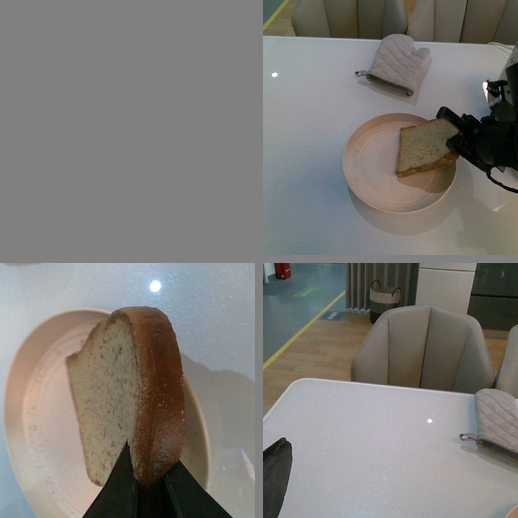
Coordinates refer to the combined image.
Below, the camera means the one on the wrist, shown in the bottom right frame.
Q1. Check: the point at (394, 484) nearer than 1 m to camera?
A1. Yep.

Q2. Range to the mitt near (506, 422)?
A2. 636 mm.

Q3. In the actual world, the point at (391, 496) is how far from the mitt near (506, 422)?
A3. 321 mm.

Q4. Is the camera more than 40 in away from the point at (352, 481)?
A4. Nope.

